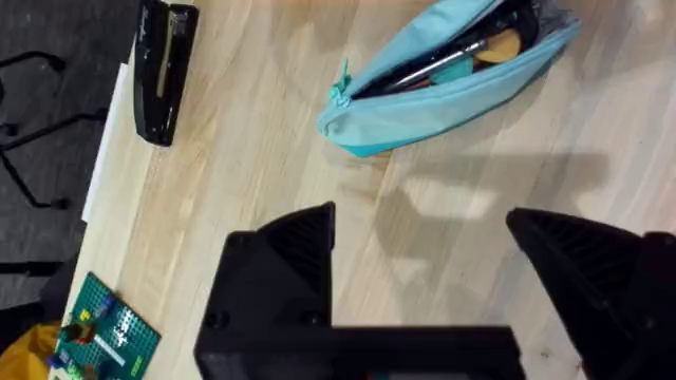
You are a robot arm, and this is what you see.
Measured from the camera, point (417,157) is 40cm away.
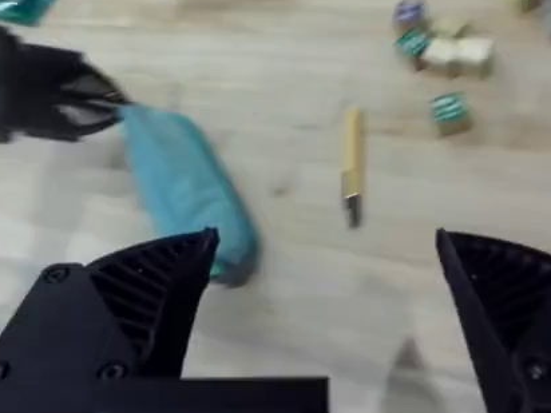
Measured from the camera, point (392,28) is 57cm away.
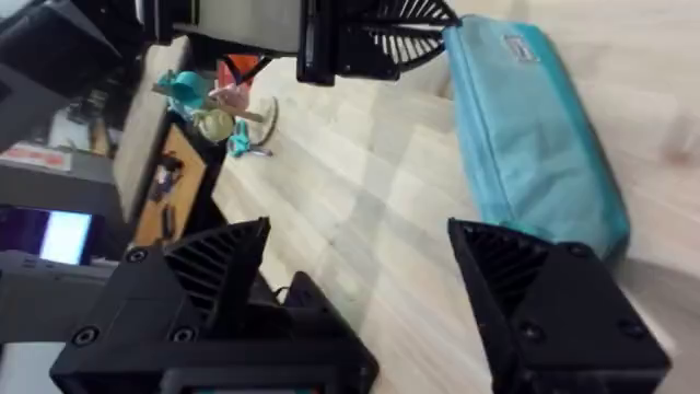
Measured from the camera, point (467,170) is 29cm away.
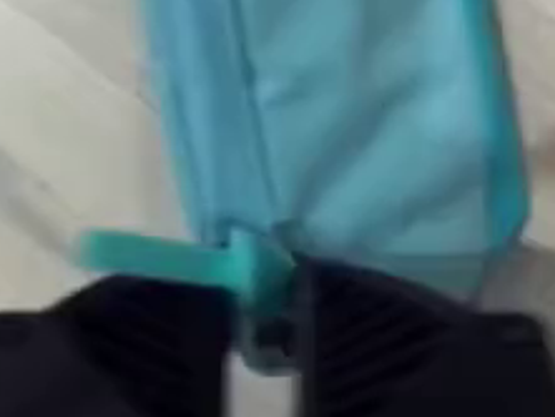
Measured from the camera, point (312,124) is 21cm away.
